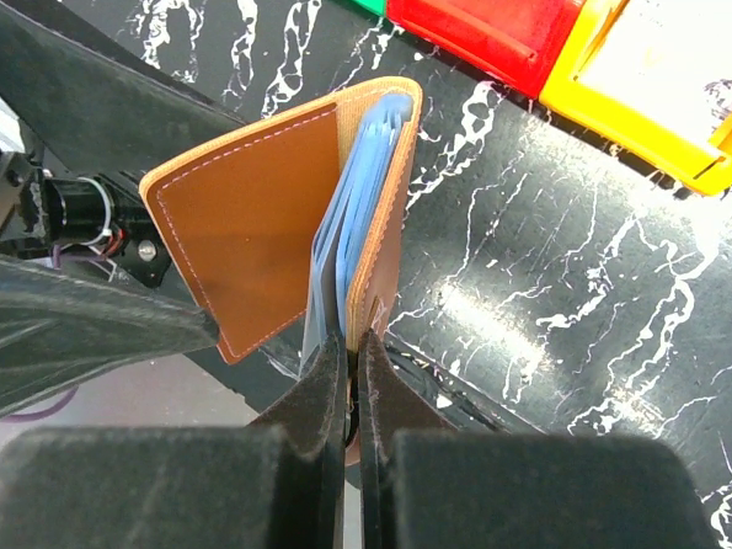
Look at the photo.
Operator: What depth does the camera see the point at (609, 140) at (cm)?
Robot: About 32.6cm
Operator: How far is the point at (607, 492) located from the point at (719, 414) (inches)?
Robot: About 14.7in
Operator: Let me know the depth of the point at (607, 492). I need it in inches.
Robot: About 1.2in
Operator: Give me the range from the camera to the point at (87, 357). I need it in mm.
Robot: About 125mm
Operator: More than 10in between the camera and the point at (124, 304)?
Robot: No
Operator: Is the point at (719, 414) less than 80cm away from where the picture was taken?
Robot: Yes
